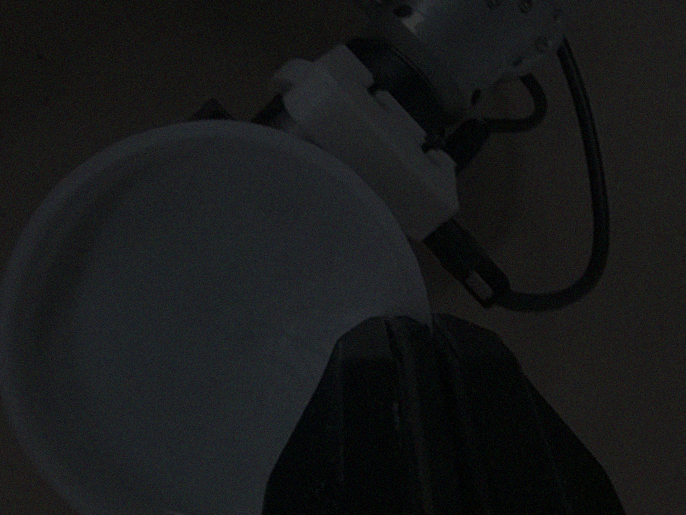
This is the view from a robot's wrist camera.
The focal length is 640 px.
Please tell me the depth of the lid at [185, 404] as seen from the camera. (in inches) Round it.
4 in
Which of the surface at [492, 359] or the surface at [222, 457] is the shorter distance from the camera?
the surface at [492, 359]
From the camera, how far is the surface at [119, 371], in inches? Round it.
4 in
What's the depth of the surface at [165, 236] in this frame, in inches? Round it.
4 in
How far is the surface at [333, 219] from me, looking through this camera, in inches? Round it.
4 in
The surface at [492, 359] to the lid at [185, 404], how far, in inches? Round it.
2 in
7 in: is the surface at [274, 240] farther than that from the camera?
no
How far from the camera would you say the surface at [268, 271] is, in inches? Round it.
4 in
